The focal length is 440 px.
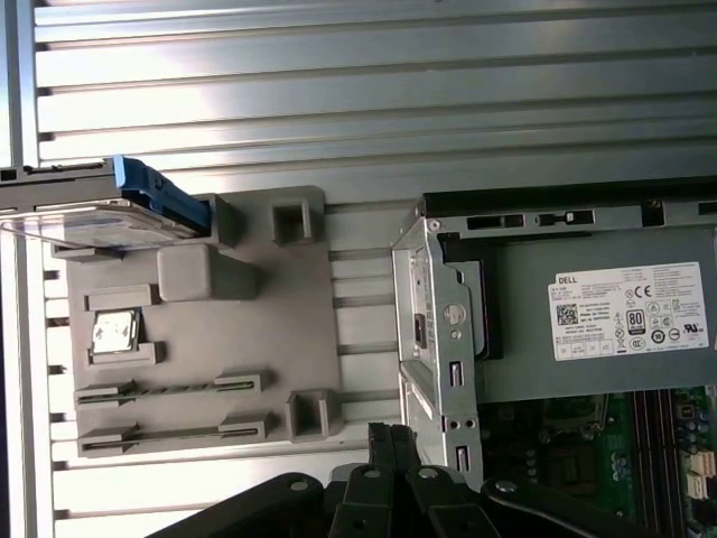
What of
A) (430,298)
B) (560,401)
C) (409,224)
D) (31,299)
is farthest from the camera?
(31,299)

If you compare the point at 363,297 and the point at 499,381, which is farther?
the point at 363,297

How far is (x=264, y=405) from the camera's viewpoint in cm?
36.1

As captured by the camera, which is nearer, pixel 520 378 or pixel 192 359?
pixel 520 378

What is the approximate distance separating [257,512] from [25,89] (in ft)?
1.454

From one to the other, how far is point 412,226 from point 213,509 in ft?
0.601

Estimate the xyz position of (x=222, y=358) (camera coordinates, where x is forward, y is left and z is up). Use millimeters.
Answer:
(363, 112, -68)

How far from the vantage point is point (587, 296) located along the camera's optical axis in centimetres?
21.6

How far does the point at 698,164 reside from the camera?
1.244 feet

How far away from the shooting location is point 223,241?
1.106ft

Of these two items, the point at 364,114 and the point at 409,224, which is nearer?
the point at 409,224

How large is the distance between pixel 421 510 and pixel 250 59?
1.266 feet

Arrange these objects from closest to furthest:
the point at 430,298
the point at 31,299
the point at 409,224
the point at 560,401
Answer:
the point at 430,298, the point at 409,224, the point at 560,401, the point at 31,299

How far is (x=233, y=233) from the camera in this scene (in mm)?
361

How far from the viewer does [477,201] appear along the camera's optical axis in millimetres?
207

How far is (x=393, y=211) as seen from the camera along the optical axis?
0.375 metres

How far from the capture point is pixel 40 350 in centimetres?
36.8

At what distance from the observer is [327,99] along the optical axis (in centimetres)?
37.9

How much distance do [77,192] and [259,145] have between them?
18.2cm

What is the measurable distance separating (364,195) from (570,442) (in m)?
0.259

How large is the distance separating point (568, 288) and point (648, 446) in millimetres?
225

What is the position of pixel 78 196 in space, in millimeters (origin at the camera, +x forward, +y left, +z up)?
(219, 139, 39)

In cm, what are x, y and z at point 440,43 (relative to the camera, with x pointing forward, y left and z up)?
(38.2, -7.2, 20.1)
